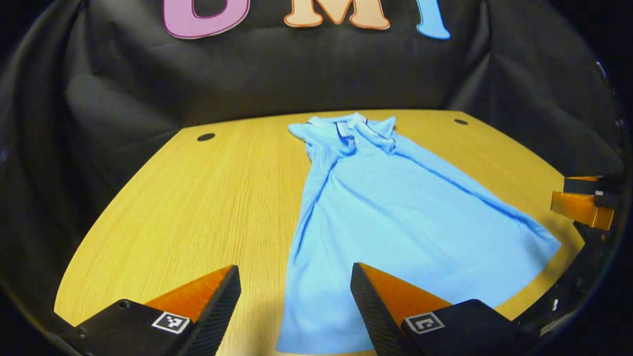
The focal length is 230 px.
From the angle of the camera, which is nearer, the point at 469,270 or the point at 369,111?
the point at 469,270

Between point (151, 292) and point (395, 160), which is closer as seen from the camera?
point (151, 292)

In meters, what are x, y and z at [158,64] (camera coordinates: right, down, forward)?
(-0.461, -0.386, 0.449)

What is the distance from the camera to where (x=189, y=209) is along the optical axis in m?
0.29

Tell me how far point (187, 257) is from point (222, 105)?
556mm

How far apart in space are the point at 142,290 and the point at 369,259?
26.3 centimetres

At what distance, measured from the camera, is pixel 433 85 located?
669 millimetres

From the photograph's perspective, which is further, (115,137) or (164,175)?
(115,137)

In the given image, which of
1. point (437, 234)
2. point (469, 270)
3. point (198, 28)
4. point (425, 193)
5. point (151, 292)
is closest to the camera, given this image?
point (151, 292)

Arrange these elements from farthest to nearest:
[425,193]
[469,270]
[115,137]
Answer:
1. [115,137]
2. [425,193]
3. [469,270]

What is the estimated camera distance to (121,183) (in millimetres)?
588

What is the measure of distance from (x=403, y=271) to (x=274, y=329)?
143mm

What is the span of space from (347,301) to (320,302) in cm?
2.6

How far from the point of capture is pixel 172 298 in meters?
0.08

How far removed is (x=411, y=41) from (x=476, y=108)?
19.05 inches

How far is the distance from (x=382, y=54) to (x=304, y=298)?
0.73 metres

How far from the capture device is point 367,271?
12.9 centimetres

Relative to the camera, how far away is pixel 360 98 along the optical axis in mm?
675

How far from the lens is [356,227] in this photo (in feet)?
0.86

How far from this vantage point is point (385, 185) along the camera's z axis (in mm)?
333

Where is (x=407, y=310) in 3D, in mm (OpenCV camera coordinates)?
(45, 71, 82)

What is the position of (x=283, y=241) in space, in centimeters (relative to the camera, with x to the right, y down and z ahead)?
(-3.7, 8.5, 24.6)

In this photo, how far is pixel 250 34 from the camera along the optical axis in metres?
0.47
